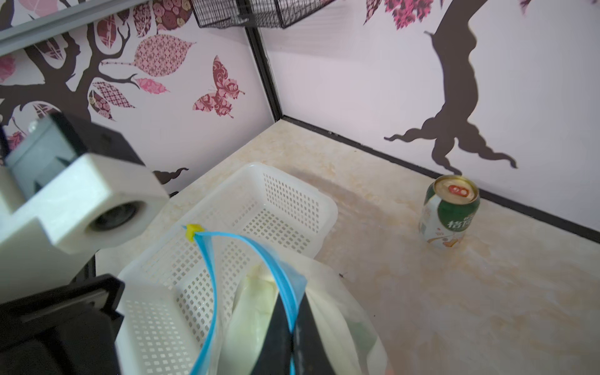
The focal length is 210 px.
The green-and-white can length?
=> ~12 centimetres
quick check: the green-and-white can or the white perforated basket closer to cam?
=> the green-and-white can
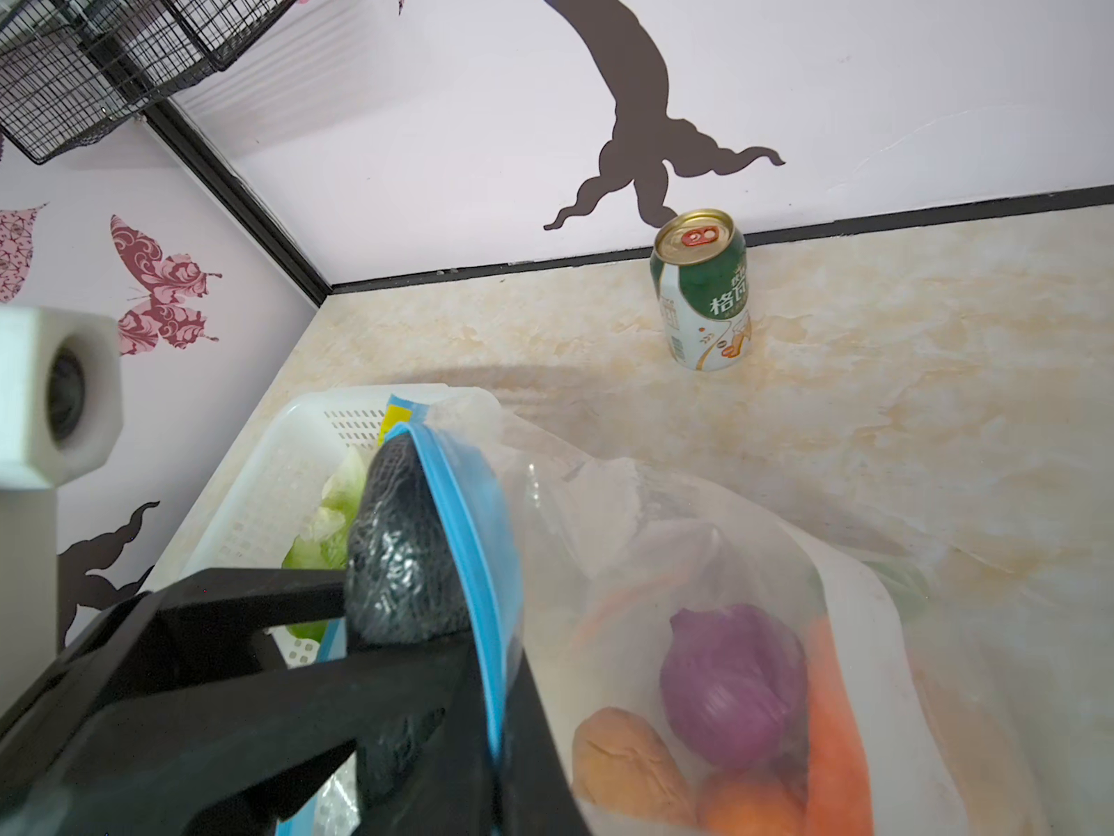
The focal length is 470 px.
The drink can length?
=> ~12 centimetres
